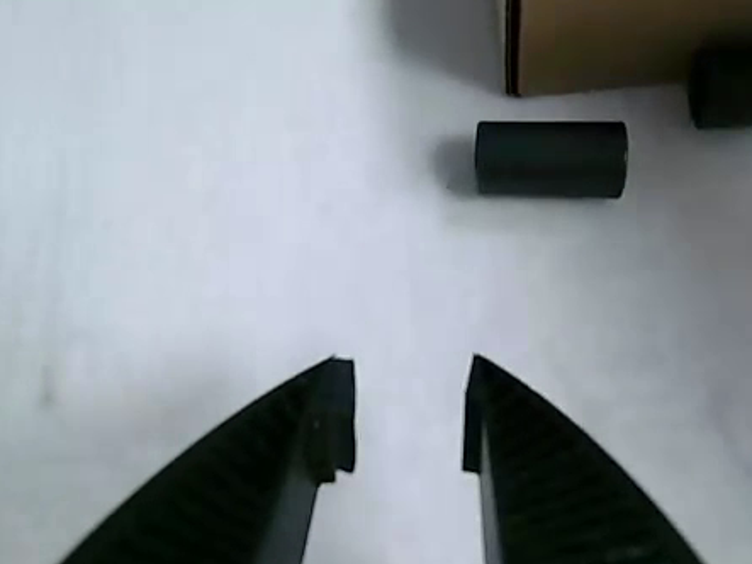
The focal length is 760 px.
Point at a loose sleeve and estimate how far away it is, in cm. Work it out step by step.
Position in the image: (552, 158)
Endpoints: (474, 159), (627, 159)
Apparent size = 627 - 474 = 153 px
Real size ~ 3.5 cm
Distance = focal length * real size / apparent size = 760 * 3.5 / 153 = 17.4 cm
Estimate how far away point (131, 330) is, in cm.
18.5
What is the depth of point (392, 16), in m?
0.218
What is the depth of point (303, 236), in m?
0.191
